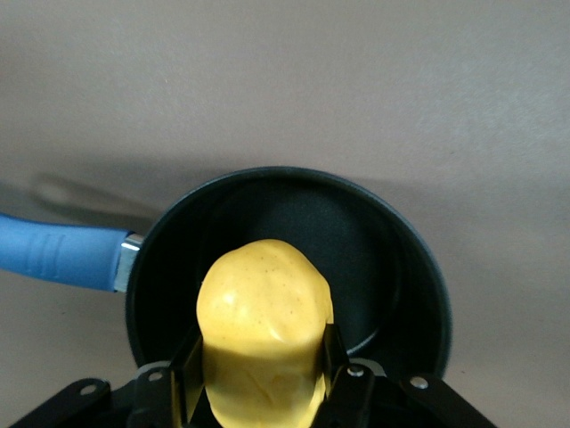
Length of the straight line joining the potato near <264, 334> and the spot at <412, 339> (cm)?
12.8
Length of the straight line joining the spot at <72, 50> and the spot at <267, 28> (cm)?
14.2
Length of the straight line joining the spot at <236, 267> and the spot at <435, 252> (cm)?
15.7
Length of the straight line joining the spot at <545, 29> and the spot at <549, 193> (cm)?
10.0
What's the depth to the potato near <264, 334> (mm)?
128
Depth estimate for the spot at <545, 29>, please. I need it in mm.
207
